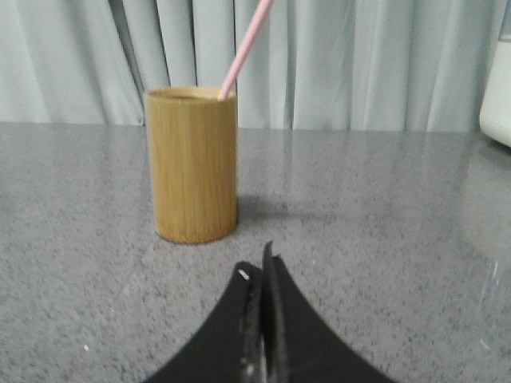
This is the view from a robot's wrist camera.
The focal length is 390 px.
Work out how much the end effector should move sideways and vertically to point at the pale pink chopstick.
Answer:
Left by 0.5 in; up by 2.4 in.
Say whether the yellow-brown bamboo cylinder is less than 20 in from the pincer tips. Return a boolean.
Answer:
True
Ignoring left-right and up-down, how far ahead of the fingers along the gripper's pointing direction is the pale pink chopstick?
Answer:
About 9.5 in.
